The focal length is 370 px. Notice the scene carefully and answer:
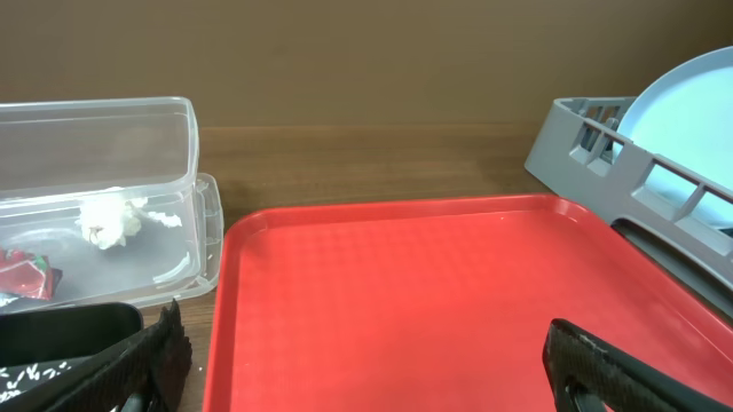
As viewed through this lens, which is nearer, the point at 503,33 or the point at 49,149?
the point at 49,149

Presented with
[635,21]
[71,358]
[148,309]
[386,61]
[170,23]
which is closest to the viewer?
[71,358]

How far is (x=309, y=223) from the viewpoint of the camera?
1.283 feet

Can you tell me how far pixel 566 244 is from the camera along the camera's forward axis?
40.6 cm

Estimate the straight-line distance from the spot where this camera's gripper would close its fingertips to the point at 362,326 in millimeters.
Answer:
207

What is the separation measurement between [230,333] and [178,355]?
0.653 feet

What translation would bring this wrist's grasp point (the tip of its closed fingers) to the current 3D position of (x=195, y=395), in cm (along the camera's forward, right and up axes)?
(14.5, -11.2, -8.9)

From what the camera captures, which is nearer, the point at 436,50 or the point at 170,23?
the point at 170,23

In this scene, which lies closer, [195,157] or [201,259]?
[195,157]

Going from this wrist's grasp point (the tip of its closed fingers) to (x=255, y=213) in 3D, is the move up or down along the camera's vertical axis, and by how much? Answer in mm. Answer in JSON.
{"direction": "up", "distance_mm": 28}

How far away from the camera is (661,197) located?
0.38 m

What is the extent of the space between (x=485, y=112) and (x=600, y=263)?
0.38m

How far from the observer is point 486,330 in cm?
30.1

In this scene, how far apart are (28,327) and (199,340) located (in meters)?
0.10

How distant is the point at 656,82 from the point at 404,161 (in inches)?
12.13

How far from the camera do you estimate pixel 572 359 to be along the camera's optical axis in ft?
0.27

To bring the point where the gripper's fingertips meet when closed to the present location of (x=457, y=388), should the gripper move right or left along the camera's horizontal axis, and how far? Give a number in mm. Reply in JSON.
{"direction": "right", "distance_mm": 63}

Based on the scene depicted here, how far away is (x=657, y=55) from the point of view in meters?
0.71

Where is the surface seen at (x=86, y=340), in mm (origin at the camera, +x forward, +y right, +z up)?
(249, -190, -90)

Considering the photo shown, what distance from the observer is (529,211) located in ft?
1.48

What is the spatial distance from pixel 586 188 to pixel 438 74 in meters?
0.30

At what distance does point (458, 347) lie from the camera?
0.28 m

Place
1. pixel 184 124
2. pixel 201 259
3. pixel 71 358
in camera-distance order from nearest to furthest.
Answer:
pixel 71 358, pixel 201 259, pixel 184 124

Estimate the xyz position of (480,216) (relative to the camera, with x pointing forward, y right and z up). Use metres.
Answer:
(0.430, 0.130, -0.011)

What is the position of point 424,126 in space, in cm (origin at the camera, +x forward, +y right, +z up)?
(64.8, 9.8, 14.1)

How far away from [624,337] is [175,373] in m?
0.35

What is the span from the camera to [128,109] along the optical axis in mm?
339
